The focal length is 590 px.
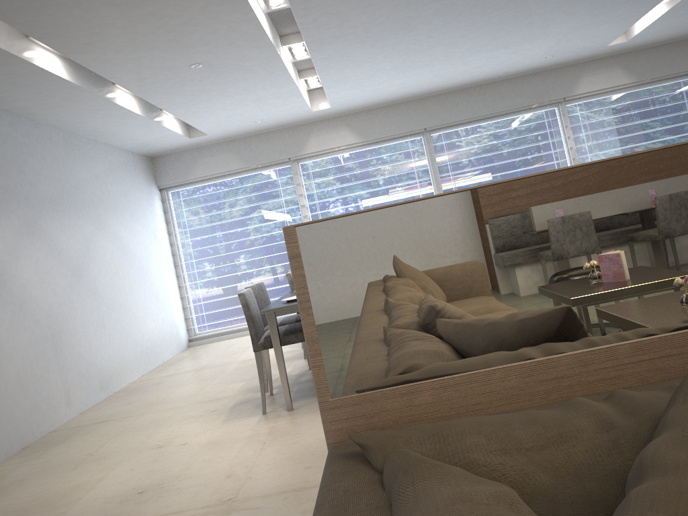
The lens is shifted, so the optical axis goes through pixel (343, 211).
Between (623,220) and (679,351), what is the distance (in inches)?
9.7

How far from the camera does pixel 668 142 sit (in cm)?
749

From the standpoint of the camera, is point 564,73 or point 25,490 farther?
point 564,73

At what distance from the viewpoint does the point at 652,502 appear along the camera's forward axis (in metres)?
0.52

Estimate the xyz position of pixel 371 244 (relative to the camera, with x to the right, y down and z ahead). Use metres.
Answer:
(0.05, 0.06, 1.07)

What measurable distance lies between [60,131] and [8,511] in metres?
3.59

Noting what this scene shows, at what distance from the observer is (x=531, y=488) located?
74 cm

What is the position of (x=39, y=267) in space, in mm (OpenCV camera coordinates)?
(-2430, 451, 4738)

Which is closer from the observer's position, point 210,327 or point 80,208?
point 80,208

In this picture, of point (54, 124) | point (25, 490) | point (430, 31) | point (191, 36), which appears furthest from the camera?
point (54, 124)

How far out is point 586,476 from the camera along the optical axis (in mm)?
739

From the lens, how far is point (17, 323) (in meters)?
4.32

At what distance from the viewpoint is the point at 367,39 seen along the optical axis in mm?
4831

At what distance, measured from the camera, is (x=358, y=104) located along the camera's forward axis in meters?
7.16

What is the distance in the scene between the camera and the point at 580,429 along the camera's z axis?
0.79 m

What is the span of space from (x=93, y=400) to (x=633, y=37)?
6705 mm

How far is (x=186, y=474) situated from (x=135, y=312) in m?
3.72

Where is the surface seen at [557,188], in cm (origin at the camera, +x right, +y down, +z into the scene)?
(38, -4, 106)

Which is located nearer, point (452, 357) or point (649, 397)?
point (649, 397)

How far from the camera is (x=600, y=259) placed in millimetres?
1049

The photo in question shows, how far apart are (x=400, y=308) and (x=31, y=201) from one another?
15.1ft

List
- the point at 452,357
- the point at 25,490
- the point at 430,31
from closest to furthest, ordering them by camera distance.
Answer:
the point at 452,357 → the point at 25,490 → the point at 430,31

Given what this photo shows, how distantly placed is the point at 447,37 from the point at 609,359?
456 centimetres
